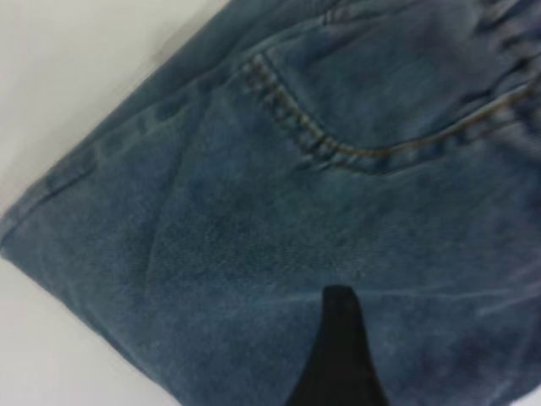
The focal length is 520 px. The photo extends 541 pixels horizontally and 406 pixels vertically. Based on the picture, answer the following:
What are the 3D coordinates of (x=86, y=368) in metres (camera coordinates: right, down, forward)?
(-0.102, 0.086, 0.281)

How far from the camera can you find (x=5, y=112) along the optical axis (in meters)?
0.250

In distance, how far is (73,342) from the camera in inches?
10.93

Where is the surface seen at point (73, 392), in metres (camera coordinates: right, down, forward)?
(-0.109, 0.099, 0.282)

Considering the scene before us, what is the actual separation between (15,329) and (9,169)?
84 millimetres

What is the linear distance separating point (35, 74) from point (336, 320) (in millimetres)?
207

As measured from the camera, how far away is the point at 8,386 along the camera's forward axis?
0.277 meters

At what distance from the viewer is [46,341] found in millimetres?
276

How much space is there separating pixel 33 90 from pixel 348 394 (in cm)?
22.7

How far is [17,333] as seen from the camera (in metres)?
0.273

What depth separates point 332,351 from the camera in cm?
9.7

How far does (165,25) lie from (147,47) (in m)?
0.014

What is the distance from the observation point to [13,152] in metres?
0.255

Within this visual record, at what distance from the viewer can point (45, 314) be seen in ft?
0.896

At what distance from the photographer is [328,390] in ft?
0.275

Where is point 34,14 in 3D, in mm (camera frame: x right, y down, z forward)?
(-112, -90, 242)
